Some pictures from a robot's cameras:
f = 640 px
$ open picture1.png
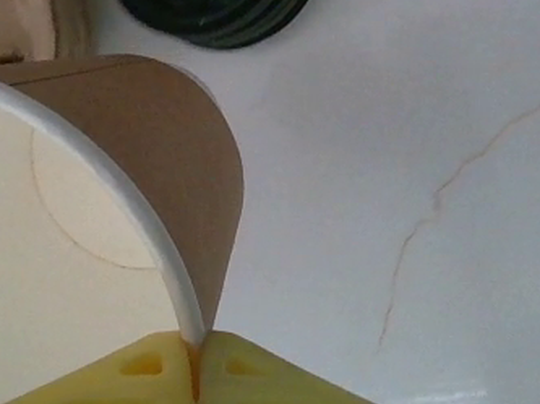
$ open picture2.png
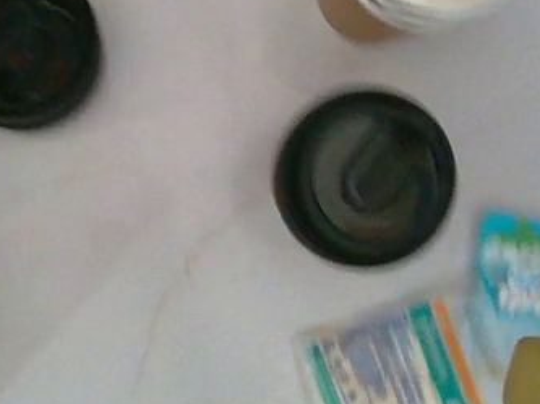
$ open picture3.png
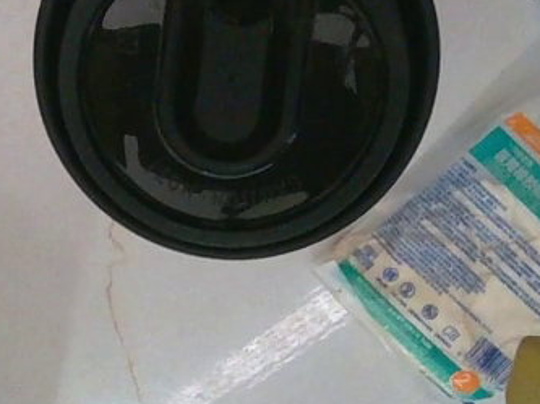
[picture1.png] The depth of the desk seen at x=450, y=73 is 29.4 cm.
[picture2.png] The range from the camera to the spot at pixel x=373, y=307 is 41.4 cm.
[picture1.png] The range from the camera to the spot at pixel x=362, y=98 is 30.5 cm.
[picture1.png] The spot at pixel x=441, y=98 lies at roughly 29.7 cm from the camera.
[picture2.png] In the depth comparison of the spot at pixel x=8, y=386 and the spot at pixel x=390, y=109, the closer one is the spot at pixel x=390, y=109.
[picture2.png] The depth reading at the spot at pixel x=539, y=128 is 43.5 cm.
